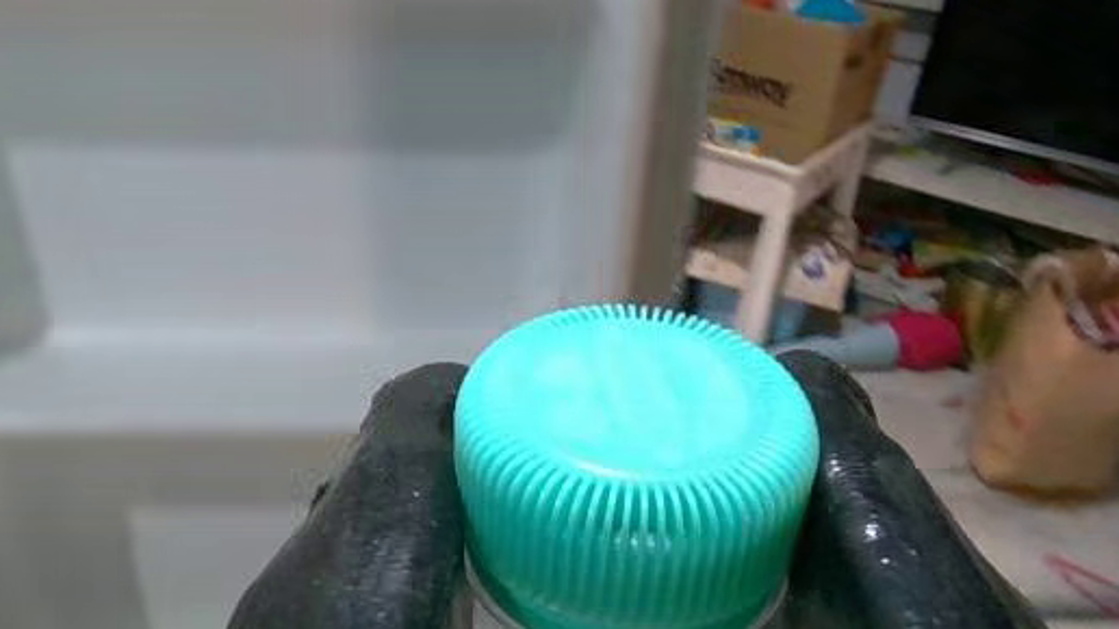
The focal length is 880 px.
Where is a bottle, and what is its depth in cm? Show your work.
Pixel: (636, 445)
Edge pixels: (476, 594), (776, 599)
Size in the image = √((776 − 476)² + (599 − 594)²) = 300 px
Physical size ≈ 2.5 cm
Distance = focal length × physical size ÷ size in the image = 880 × 2.5 ÷ 300 = 7.3 cm
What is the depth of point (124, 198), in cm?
41.1
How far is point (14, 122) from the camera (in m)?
0.387
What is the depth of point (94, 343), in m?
0.448
